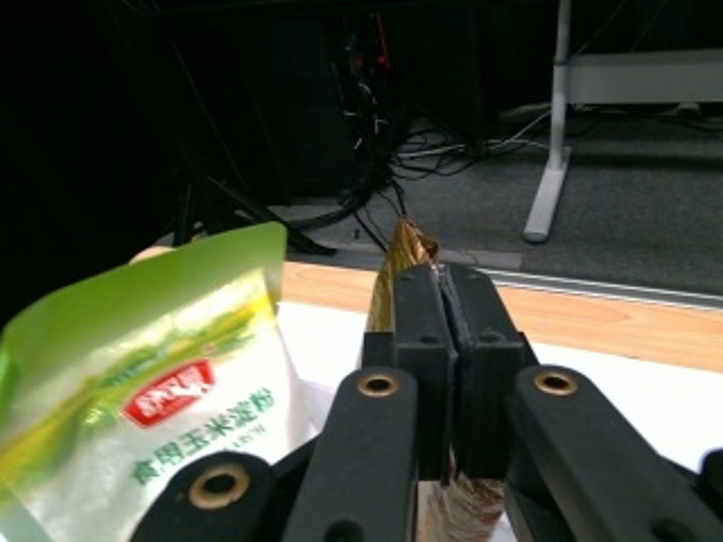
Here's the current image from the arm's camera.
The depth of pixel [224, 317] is twenty-five centimetres.
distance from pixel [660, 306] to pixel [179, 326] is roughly thirty-seven centimetres
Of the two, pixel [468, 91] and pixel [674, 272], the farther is pixel [468, 91].
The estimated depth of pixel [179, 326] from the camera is twenty-four centimetres.
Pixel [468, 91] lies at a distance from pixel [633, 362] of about one hundred forty-two centimetres.
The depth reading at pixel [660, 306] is thirty-nine centimetres.
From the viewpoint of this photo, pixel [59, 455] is twenty centimetres away.
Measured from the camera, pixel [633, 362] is thirty-four centimetres away.
